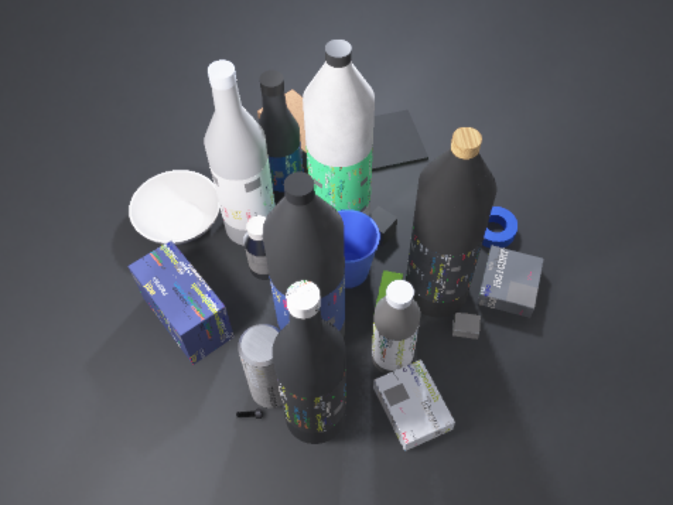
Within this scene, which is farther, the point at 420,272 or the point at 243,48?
the point at 243,48

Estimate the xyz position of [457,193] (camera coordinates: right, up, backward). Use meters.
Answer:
(0.130, 0.064, -0.758)

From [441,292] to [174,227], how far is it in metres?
0.41

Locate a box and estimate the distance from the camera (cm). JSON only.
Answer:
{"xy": [511, 282], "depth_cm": 96.3}

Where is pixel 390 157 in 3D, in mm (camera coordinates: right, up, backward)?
(86, 148, -1112)

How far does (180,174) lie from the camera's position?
41.83 inches

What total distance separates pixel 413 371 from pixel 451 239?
18.8 cm

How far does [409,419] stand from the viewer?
0.86 meters

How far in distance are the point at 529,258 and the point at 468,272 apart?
5.62 inches

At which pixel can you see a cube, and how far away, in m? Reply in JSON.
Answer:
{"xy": [385, 224], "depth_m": 1.009}

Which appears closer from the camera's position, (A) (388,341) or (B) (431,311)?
(A) (388,341)

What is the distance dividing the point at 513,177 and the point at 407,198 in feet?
0.56

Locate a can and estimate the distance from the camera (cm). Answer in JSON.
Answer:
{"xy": [260, 364], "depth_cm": 79.0}

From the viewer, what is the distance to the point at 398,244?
103.2cm

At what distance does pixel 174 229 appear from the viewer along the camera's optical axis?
1.05 meters

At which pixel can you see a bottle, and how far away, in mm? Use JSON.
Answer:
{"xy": [306, 249], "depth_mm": 733}

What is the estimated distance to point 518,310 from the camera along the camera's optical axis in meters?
0.96

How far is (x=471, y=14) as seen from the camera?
1.31m

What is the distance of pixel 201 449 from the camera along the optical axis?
2.866 ft

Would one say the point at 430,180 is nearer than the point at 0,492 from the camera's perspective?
Yes

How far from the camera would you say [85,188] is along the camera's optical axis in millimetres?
1095
